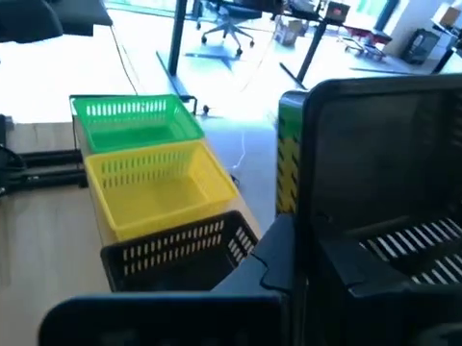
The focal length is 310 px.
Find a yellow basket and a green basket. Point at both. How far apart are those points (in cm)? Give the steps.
Yellow basket: at (163, 185), depth ≈ 45.9 cm
Green basket: at (126, 121), depth ≈ 50.5 cm
Offset in the image plane ≈ 12.8 cm
Depth offset = 50.5 - 45.9 = 4.6 cm
Total distance = √(offset in the image plane² + depth offset²) = √(12.8² + 4.6²) = 13.6 cm
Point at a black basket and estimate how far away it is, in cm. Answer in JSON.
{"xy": [180, 259], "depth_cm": 37.3}
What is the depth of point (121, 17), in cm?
348.5
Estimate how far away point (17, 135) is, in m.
0.601
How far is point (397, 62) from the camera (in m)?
5.577
